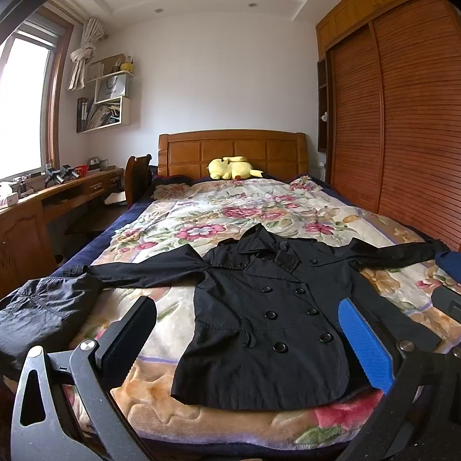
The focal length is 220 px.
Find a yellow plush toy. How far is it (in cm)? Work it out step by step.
Location: (237, 168)
Edge pixels: (208, 169), (252, 167)
Size in the image = sqrt((252 - 208)**2 + (169 - 167)**2) = 44 px
Physical size ~ 37.1 cm
Depth = focal length * physical size / size in the image = 220 * 37.1 / 44 = 185.5 cm
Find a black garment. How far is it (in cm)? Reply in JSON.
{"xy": [268, 344], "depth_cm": 34.8}
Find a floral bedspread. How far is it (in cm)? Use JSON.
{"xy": [201, 215], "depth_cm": 111.6}
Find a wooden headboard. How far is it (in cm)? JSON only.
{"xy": [274, 153], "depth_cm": 193.1}
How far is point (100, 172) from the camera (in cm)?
157.6
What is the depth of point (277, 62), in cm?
164.8
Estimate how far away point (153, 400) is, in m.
0.23
